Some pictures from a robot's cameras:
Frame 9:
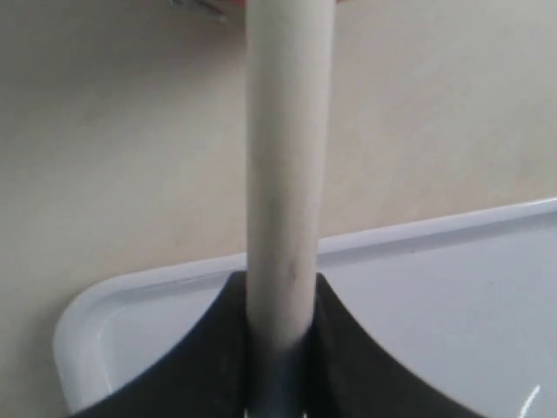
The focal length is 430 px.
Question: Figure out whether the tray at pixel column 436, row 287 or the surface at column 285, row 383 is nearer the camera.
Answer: The surface at column 285, row 383

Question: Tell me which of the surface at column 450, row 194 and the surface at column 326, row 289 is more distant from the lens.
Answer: The surface at column 450, row 194

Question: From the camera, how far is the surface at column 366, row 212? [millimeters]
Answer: Roughly 196 mm

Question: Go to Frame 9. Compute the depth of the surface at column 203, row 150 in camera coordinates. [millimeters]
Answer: Roughly 180 mm

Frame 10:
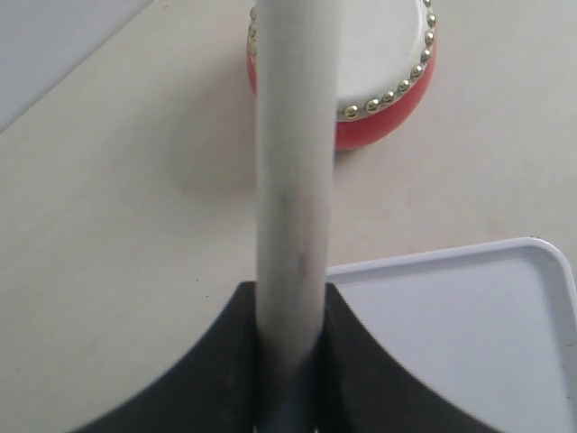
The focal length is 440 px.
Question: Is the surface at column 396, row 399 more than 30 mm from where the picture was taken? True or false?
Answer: True

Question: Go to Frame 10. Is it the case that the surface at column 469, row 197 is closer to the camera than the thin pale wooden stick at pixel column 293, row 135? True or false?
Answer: False

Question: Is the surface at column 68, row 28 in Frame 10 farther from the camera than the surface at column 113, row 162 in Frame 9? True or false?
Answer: True

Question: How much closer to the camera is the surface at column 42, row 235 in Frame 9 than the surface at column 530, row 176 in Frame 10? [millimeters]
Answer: 190 mm

